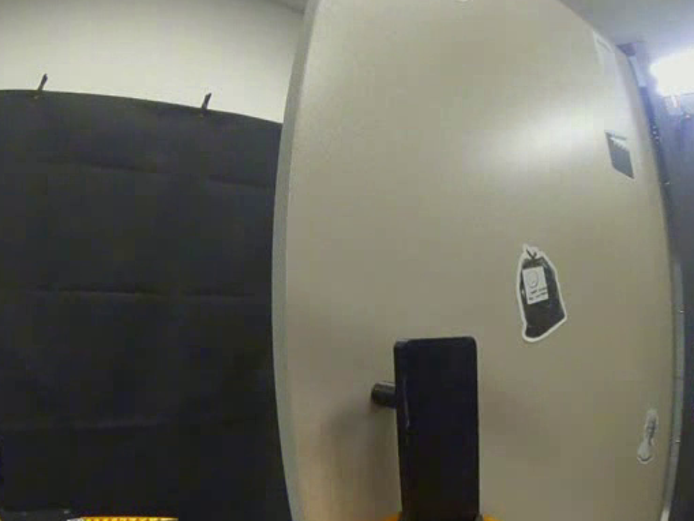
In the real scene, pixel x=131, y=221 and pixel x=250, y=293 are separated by 318 millimeters, point to point.
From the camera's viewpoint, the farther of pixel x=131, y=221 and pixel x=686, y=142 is pixel x=686, y=142.
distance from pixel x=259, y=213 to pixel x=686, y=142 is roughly 1243 millimeters
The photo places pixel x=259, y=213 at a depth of 973 millimeters.
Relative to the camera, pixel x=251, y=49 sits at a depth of 1209 millimeters.
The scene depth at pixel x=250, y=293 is 928 millimeters.
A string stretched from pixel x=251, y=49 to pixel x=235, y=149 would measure 527 millimeters.
